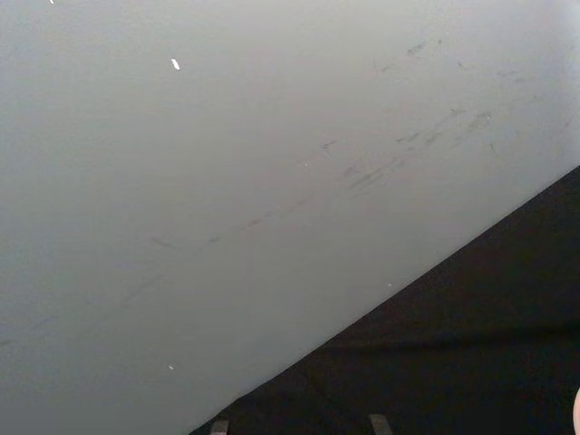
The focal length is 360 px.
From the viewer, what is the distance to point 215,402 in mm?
386

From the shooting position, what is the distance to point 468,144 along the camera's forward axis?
476 mm

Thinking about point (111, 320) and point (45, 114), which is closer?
point (45, 114)

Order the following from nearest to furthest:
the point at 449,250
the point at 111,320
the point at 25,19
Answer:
1. the point at 25,19
2. the point at 111,320
3. the point at 449,250

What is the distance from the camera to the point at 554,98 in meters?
0.507

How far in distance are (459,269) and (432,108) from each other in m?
0.201

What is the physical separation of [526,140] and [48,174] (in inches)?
23.42

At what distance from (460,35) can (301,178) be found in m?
0.265

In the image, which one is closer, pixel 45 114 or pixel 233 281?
pixel 45 114

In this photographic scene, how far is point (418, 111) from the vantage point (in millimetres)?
440

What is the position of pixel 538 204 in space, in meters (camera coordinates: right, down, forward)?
(0.300, -0.009, 0.429)

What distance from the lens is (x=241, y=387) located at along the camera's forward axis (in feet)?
1.235

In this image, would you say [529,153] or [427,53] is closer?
[427,53]

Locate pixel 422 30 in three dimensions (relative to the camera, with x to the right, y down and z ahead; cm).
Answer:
(15.4, -21.3, 41.4)

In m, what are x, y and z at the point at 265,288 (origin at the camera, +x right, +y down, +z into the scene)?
(-0.030, 0.091, 0.426)

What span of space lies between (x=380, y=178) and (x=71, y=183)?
0.336 meters

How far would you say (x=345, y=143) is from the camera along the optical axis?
0.417 m

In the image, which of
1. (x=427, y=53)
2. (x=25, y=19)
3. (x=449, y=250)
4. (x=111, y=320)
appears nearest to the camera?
(x=25, y=19)

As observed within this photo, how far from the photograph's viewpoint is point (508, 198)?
51.5 cm

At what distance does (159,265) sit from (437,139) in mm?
371

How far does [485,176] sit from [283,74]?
1.053 ft

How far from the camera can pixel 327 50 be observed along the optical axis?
15.03 inches

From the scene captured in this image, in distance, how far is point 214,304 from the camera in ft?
1.348
